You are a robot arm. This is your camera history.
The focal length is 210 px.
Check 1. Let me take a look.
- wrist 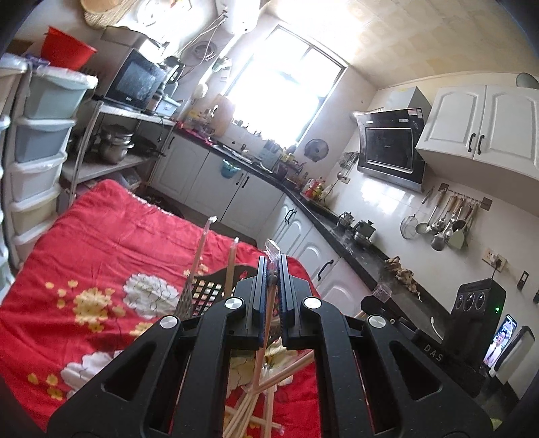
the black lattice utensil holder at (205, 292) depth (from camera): 0.30 meters
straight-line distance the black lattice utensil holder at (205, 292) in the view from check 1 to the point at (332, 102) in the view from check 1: 2.75 meters
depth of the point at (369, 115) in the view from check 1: 1.55 meters
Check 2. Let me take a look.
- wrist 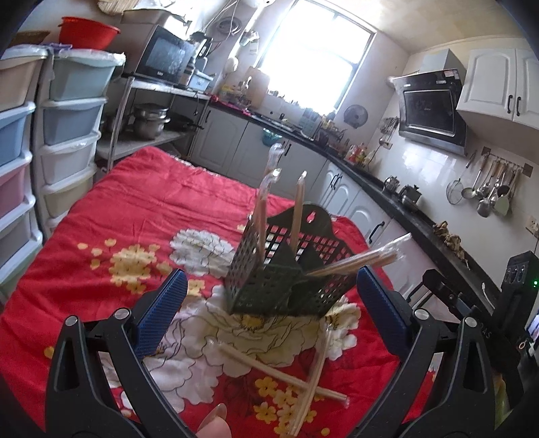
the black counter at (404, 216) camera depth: 0.72 meters
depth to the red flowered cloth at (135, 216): 0.31 meters
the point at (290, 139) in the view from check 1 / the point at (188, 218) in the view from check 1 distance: 1.56 meters
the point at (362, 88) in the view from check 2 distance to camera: 2.02 meters
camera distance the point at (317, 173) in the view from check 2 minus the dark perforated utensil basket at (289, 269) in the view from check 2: 1.73 meters
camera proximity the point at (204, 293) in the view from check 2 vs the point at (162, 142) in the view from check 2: the point at (204, 293) in the view from check 2
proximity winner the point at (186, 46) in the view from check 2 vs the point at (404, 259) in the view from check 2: the point at (404, 259) in the view from check 2
